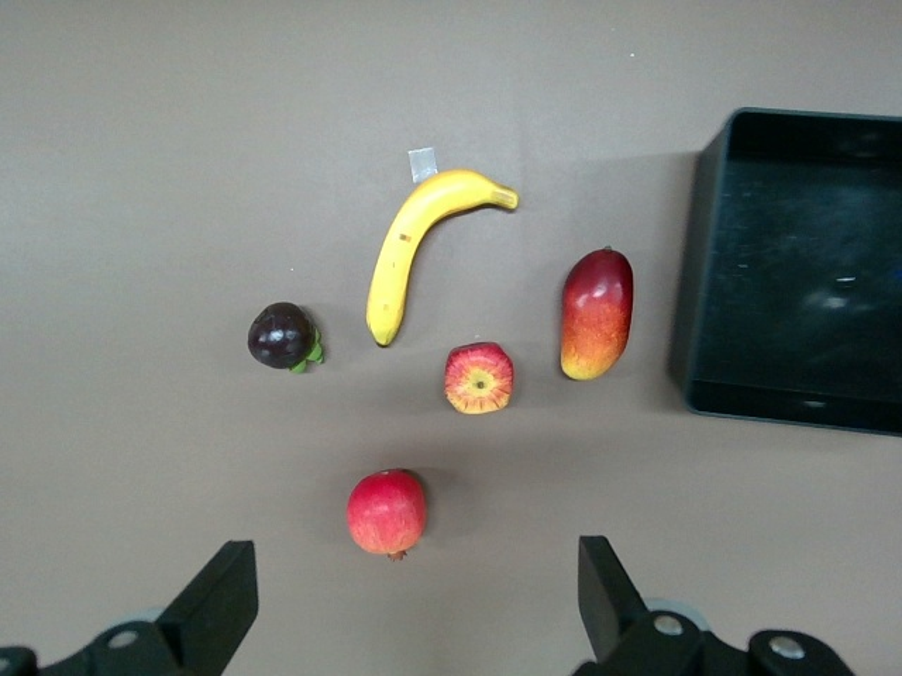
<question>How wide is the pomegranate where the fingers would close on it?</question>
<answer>~3 inches</answer>
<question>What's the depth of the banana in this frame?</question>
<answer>~19 inches</answer>
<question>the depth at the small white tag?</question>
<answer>~20 inches</answer>
